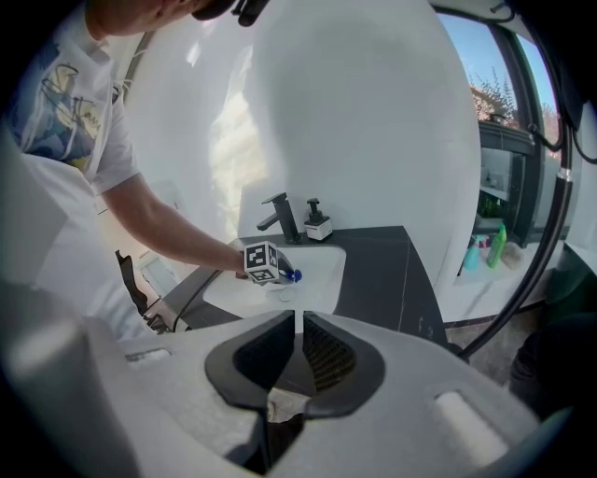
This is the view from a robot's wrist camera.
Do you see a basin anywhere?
Yes.
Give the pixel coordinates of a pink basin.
I'd need a view that shows the pink basin, and this one doesn't.
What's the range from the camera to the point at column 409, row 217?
Approx. 0.403 m.
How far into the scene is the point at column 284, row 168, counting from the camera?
Approx. 0.480 m.
